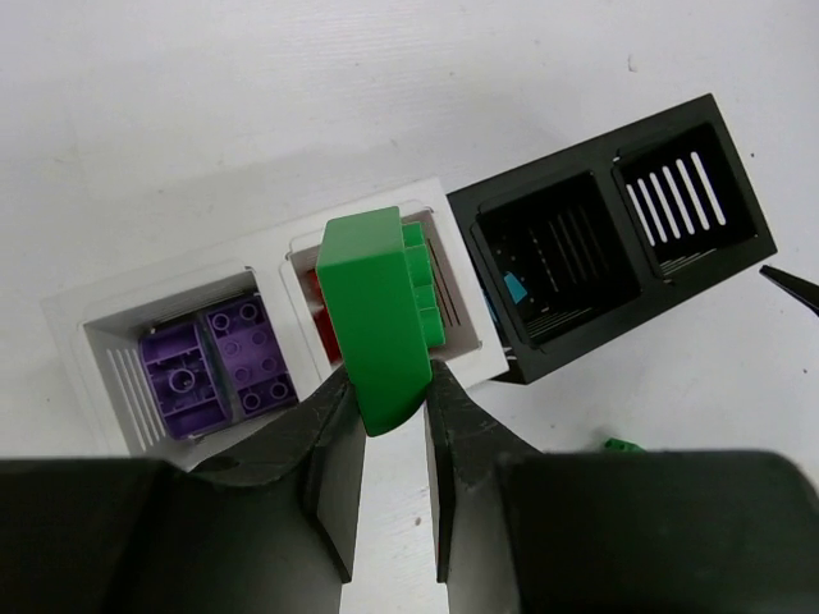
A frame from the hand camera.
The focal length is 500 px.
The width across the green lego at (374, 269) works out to 0.025 metres.
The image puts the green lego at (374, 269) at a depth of 0.105 metres.
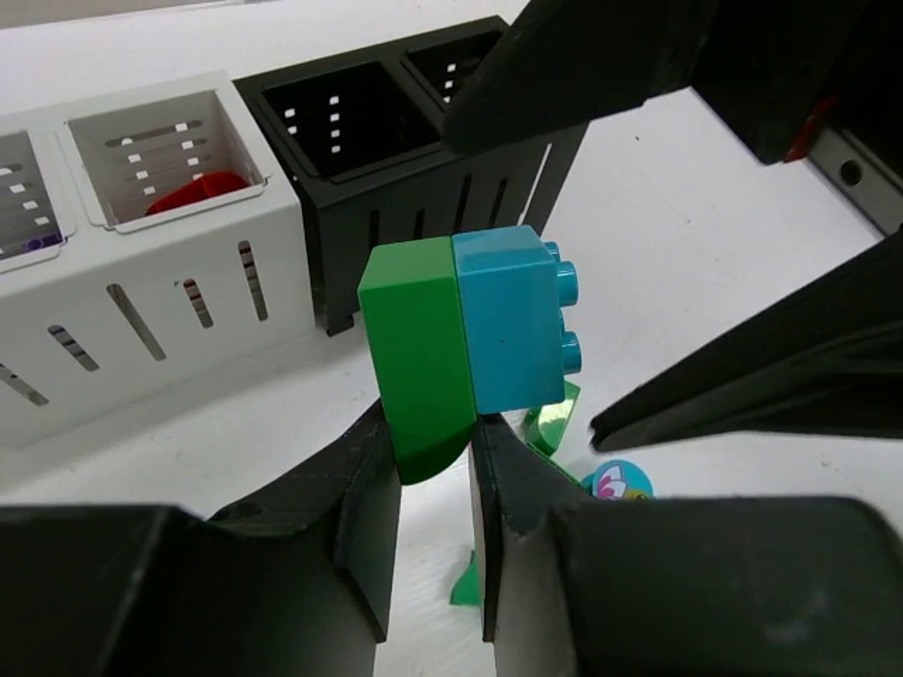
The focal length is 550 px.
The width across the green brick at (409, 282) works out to 0.019 metres.
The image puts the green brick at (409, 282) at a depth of 0.105 metres.
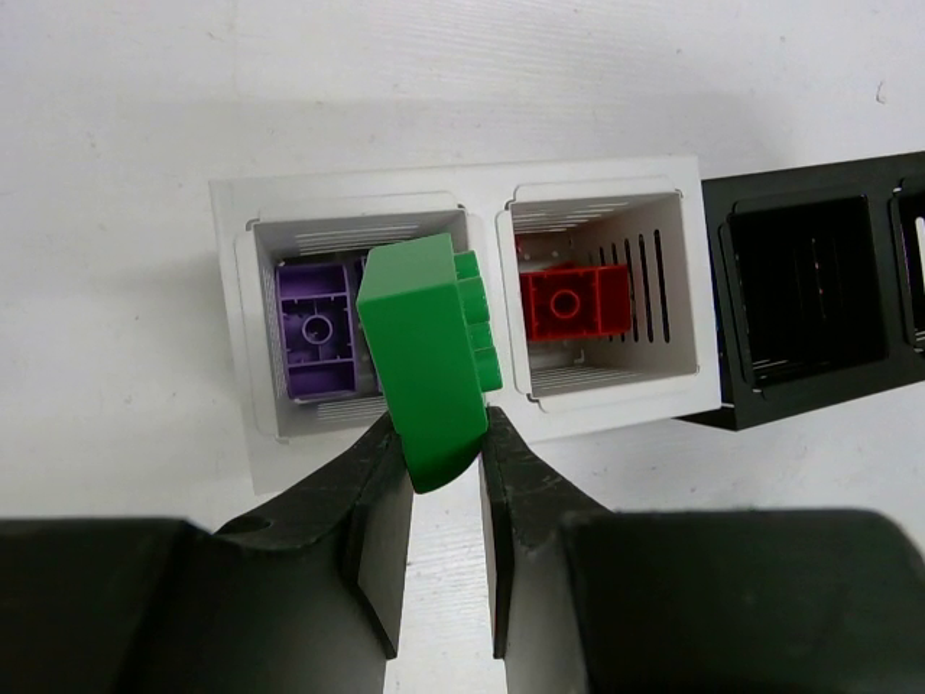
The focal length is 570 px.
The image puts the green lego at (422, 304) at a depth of 0.106 metres.
